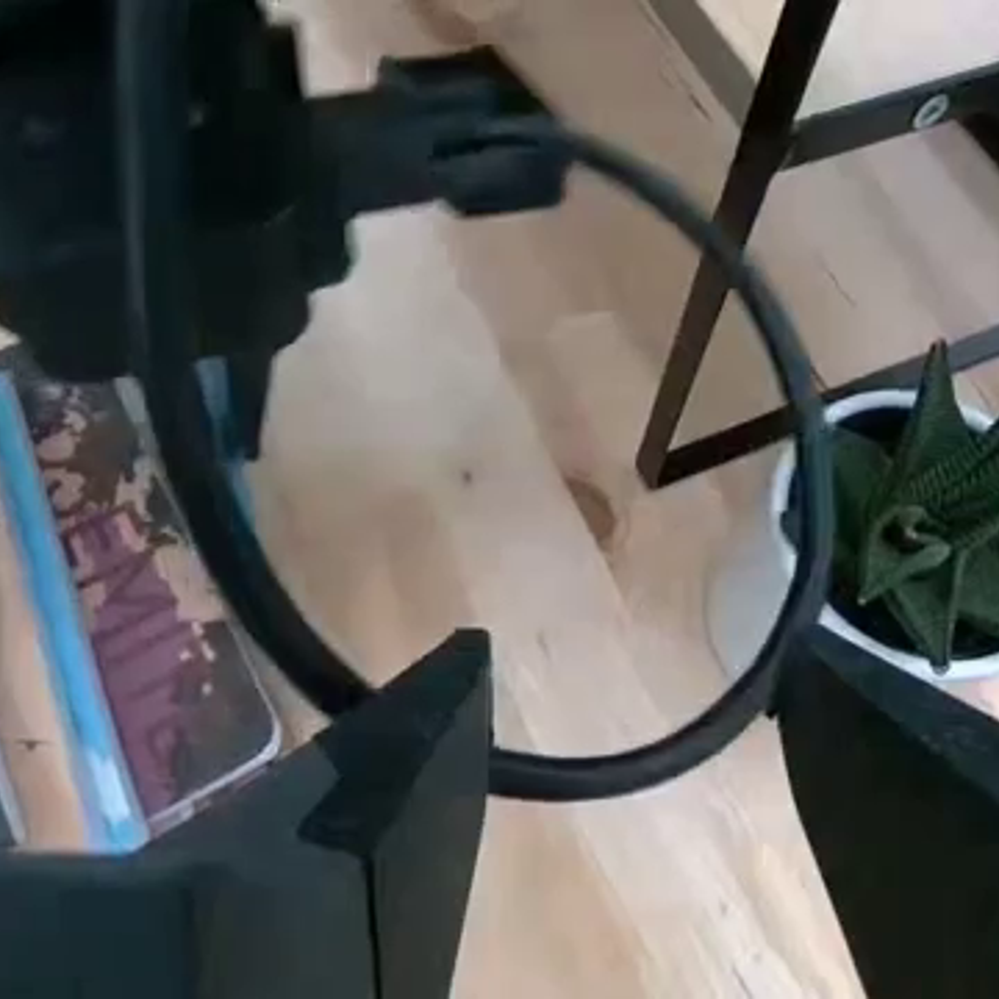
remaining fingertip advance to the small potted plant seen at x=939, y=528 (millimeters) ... 91
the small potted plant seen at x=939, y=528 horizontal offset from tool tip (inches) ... right by 3
